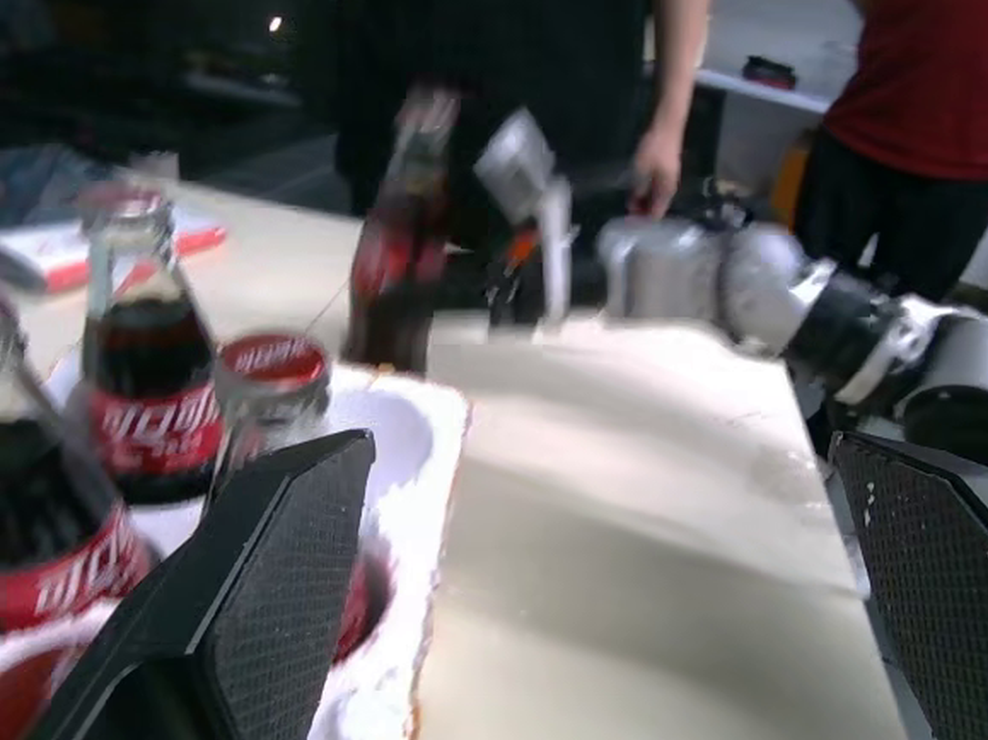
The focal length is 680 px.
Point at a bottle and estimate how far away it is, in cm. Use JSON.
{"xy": [154, 416], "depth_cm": 26.2}
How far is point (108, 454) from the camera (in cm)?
26.6
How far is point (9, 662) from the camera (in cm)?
19.4
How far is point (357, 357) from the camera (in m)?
0.413
